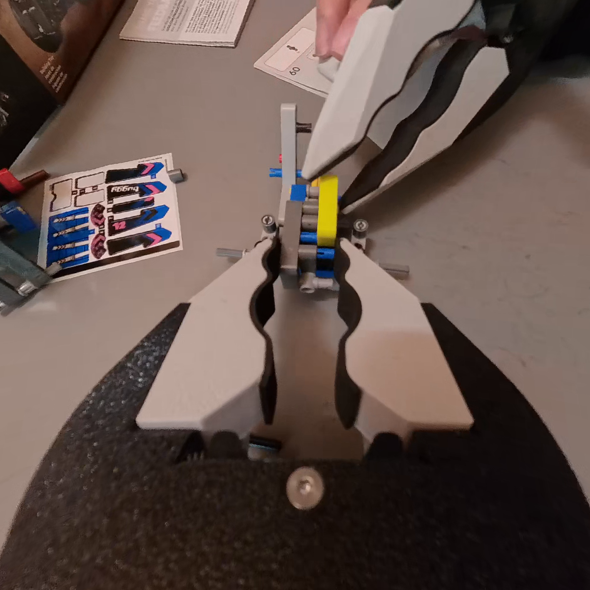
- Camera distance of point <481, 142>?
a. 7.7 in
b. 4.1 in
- a.
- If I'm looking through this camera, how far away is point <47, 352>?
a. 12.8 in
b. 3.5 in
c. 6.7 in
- c.
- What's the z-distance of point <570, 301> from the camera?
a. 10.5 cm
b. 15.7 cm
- b.
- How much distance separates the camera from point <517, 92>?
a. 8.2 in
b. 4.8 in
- a.
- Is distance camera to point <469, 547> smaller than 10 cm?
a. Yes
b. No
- a.
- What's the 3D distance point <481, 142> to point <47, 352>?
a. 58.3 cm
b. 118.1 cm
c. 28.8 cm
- c.
